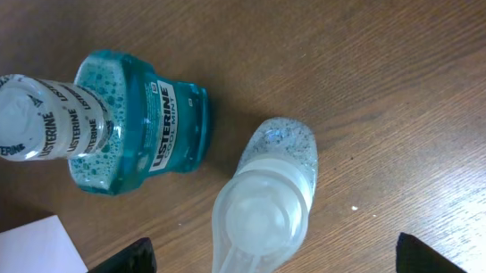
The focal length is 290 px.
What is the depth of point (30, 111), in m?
0.100
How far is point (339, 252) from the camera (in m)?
0.266
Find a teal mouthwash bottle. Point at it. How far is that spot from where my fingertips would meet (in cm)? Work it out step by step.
Where the fingertips would meet: pixel (263, 254), depth ≈ 9.5 cm
Teal mouthwash bottle: pixel (121, 121), depth ≈ 14.1 cm
Forward = object depth - fingertip depth = 14.1 - 9.5 = 4.6 cm
Right of the fingertips ≈ -7.0 cm
Down from the fingertips ≈ -4.8 cm
Total distance = sqrt(forward^2 + right^2 + down^2) = sqrt(4.6^2 + (-7.0)^2 + (-4.8)^2) = 9.7 cm
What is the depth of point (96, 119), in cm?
12.2
